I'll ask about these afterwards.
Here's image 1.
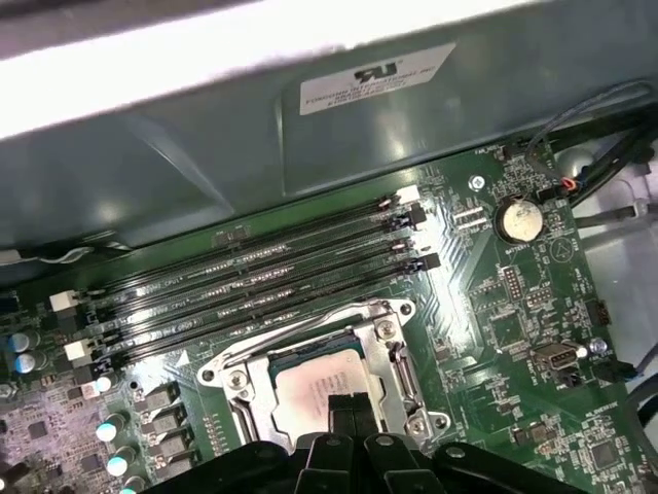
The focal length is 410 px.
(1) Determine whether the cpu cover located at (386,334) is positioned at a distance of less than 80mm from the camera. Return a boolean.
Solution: False
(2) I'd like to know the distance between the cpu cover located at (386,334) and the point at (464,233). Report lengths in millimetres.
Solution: 61mm.
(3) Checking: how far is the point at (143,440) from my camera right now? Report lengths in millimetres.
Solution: 177mm.
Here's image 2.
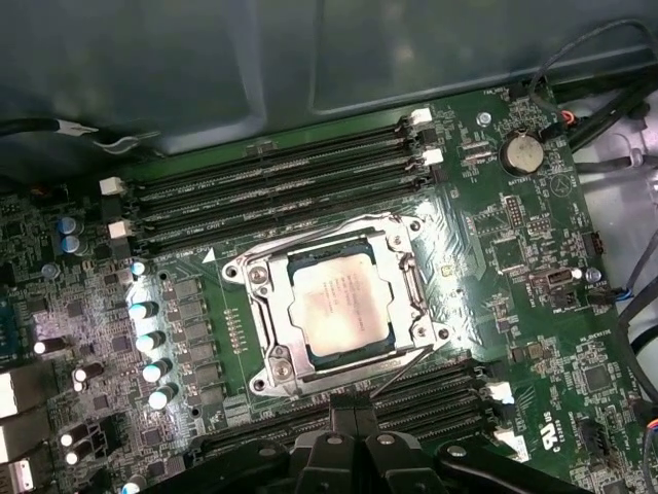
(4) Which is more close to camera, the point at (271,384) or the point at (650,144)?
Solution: The point at (271,384).
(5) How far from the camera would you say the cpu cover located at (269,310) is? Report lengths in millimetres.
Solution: 194mm.
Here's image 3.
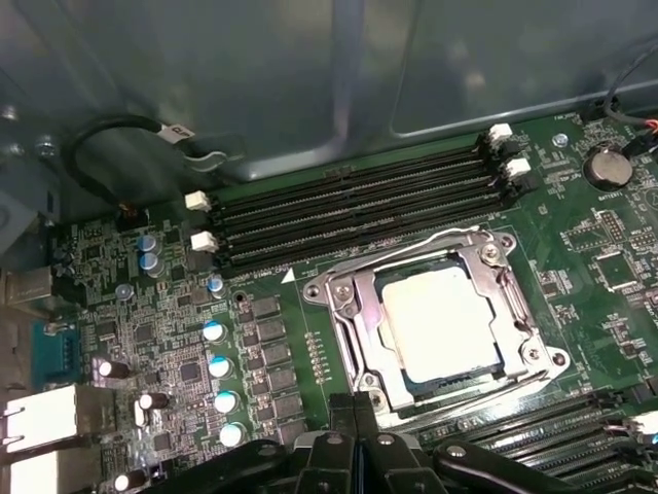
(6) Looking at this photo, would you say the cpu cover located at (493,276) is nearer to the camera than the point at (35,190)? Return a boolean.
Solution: False
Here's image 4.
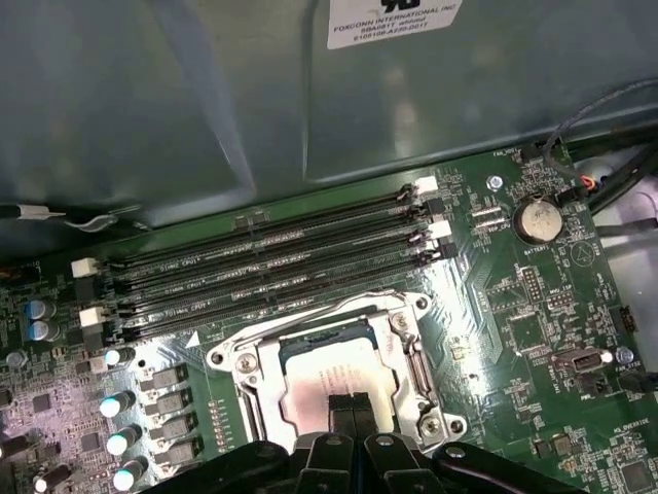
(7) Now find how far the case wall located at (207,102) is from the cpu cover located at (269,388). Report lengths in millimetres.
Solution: 118mm.
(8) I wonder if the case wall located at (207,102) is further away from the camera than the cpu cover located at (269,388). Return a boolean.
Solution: False
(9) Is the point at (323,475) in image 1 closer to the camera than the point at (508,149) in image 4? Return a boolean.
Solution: True
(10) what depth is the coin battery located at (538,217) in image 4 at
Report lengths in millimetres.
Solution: 191mm.
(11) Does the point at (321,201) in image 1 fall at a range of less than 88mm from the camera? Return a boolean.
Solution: False
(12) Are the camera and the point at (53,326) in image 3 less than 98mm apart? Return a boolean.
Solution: False
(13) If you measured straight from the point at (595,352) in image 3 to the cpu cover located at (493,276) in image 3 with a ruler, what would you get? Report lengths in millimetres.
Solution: 54mm.
